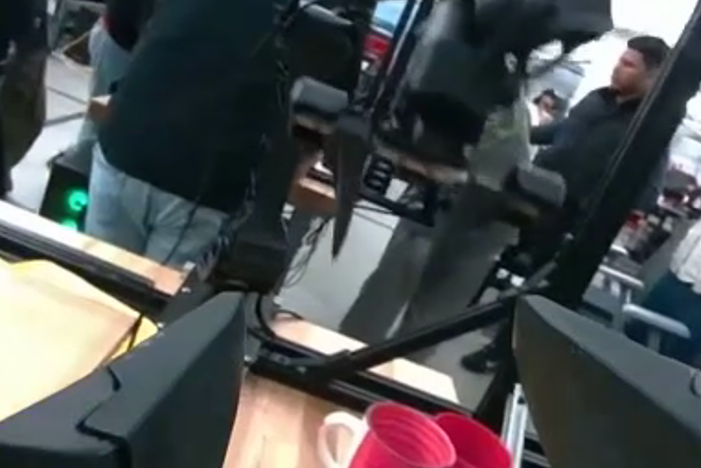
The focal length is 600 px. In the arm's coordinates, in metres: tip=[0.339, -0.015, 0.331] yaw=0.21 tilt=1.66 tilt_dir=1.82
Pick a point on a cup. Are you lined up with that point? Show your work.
Cup: pixel (392, 467)
Where the gripper would land if lowered straight down: below the image
Error right in the image ≈ 0.137 m
Error up in the image ≈ 0.332 m
Image right, in the arm's axes = (cos(yaw), sin(yaw)) = (cos(0.21), sin(0.21)) = (0.978, 0.208)
Image up, in the arm's axes = (-sin(yaw), cos(yaw)) = (-0.208, 0.978)
Move = error right · image right + error up · image up = 0.137 · (0.978, 0.208) + 0.332 · (-0.208, 0.978) = (0.065, 0.353) m
Target = tip + move = (0.339, -0.015) + (0.065, 0.353) = (0.404, 0.338) m
Length of the move = √(0.065² + 0.353²) = 0.359 m
Lined up (within 0.02 m)? 0.359 ≥ 0.02, so no
